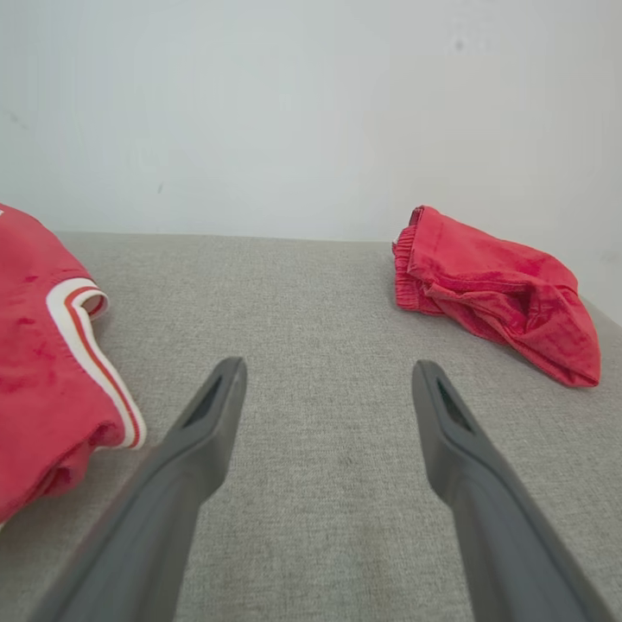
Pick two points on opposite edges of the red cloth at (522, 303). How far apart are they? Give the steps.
Physical span ≈ 15.2 cm
Edges: (394, 243), (597, 338)
Span in pixels = sqrt((597 - 394)^2 + (338 - 243)^2) = 224 px
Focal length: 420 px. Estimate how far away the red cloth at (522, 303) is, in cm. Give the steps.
Distance from the camera = focal length * physical span / span in pixels = 420 * 15.2 / 224 = 28.5 cm
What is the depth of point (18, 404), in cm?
14.5
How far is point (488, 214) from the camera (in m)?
0.648
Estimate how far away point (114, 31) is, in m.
0.472
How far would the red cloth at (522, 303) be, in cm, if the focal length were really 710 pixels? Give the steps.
Distance from the camera = focal length * physical span / span in pixels = 710 * 15.2 / 224 = 48.2 cm
